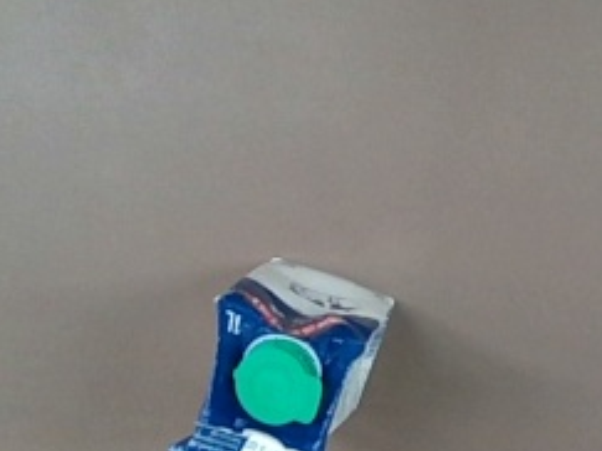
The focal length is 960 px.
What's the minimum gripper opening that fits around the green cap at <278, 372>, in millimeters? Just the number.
34

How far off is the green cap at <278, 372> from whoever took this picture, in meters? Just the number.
0.359

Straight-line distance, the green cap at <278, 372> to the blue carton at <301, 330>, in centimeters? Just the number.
2.5

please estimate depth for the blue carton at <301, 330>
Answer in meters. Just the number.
0.378

